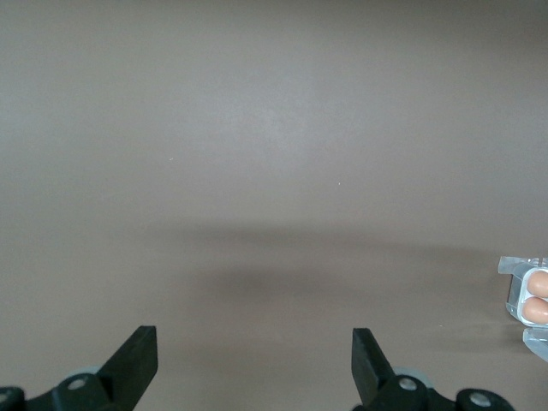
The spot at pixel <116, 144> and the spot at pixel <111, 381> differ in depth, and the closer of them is the spot at pixel <111, 381>.
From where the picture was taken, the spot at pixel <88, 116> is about twenty-one inches away.
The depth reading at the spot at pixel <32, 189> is twenty-one inches.
